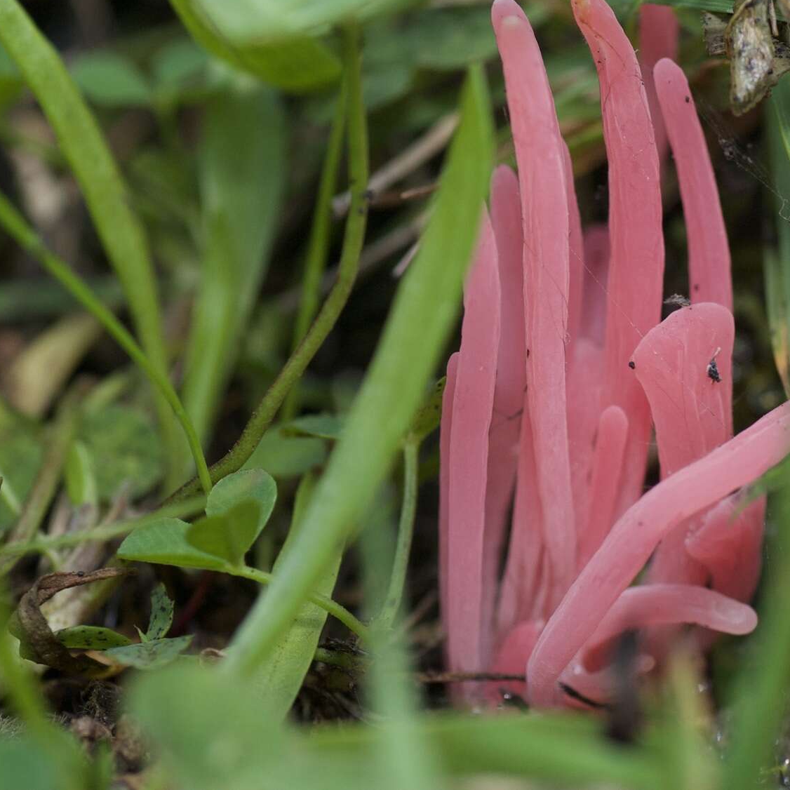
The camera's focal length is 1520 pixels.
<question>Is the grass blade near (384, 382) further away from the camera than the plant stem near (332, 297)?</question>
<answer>no</answer>
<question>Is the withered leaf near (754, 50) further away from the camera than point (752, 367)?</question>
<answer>no</answer>
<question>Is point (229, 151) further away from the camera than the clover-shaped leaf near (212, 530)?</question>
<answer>yes</answer>
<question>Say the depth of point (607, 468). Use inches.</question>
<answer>6.0</answer>
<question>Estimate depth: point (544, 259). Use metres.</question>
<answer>0.142</answer>
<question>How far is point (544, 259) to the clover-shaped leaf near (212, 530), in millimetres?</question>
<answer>38</answer>
